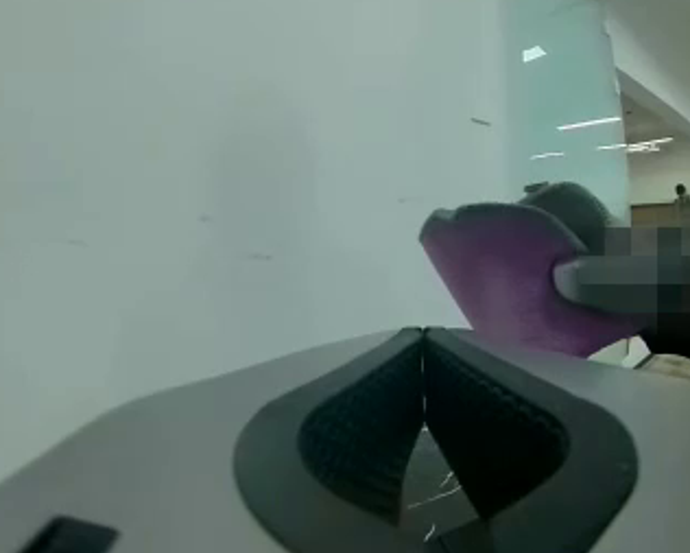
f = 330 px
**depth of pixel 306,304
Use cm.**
80.6 centimetres.

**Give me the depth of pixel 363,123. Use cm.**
77.5 centimetres.

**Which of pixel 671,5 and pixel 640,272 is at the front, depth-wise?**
Pixel 640,272.

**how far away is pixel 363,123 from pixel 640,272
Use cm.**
76.6 centimetres.

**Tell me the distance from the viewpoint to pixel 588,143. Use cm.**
106.0 centimetres.

